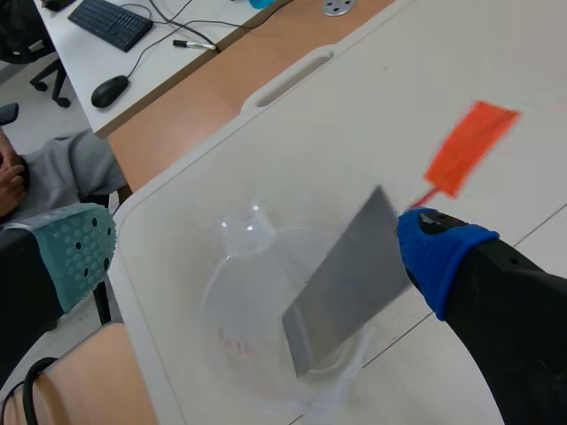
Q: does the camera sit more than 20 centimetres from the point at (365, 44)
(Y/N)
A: Y
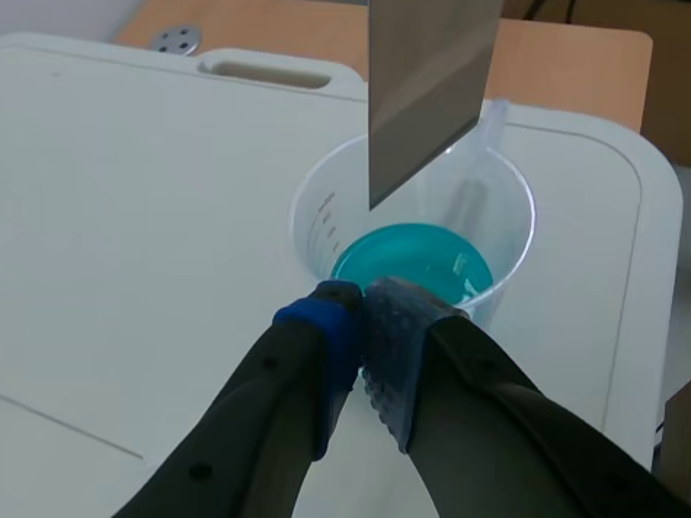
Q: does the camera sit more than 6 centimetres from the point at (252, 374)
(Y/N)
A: Y
